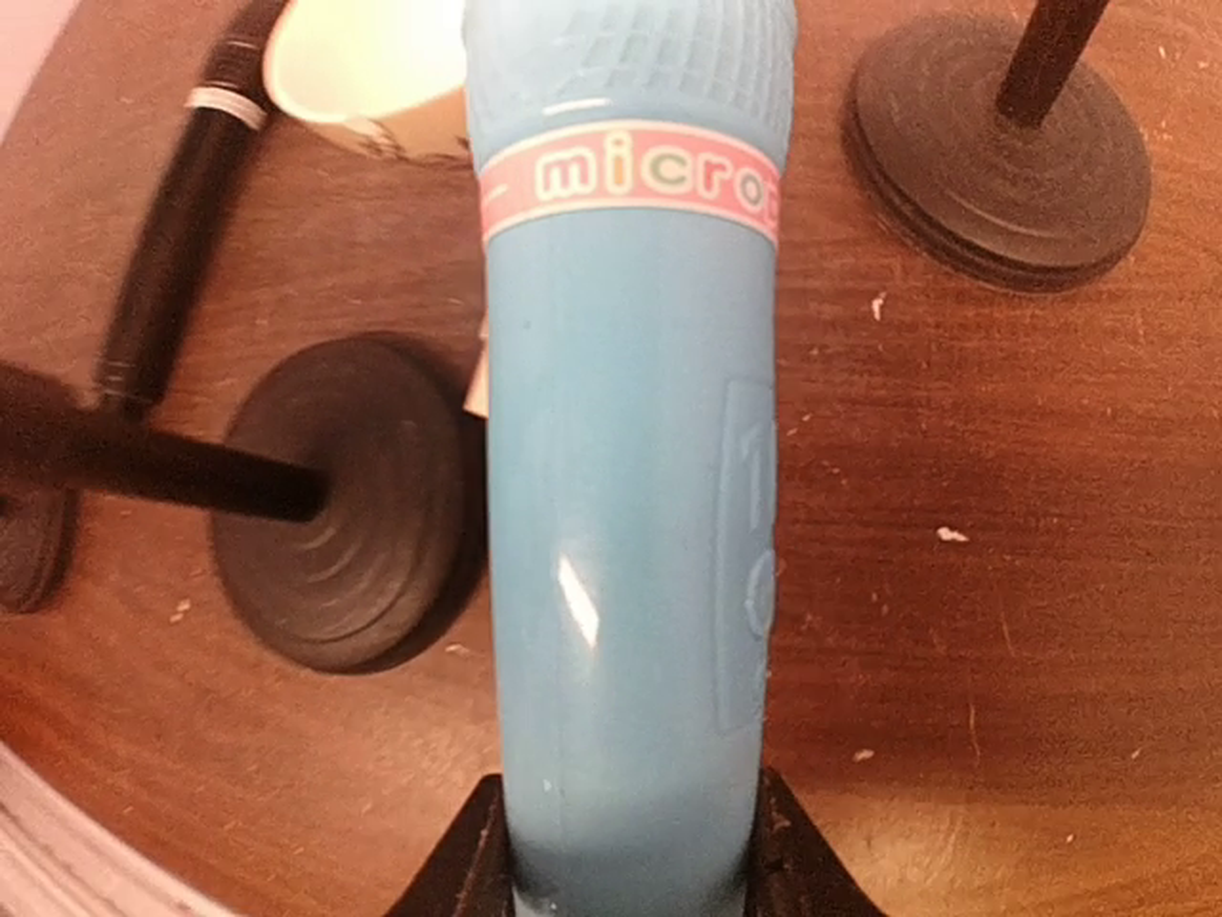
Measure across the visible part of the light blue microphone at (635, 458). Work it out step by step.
Physical size ≈ 3.0 cm
Edge pixels: (489, 458), (776, 458)
Size in the image = 776 - 489 = 287 px
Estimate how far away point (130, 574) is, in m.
0.219
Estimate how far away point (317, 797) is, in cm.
18.4
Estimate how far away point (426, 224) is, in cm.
21.5
